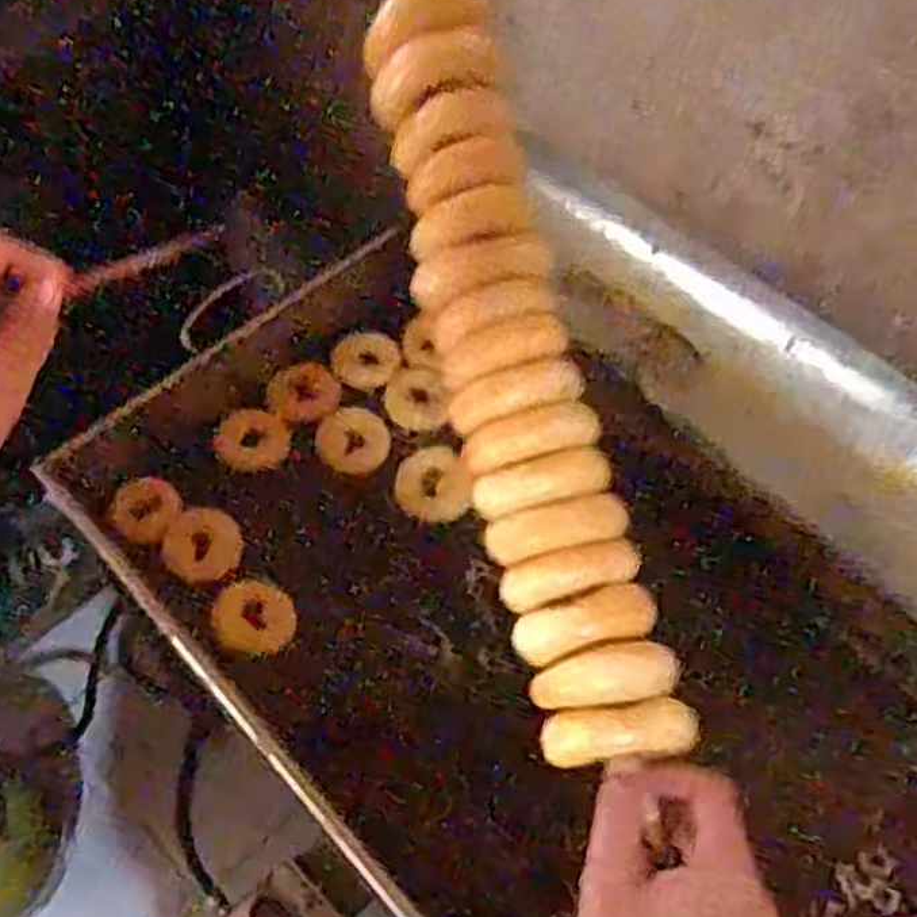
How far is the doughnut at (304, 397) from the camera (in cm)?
100.0
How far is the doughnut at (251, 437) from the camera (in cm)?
98.2
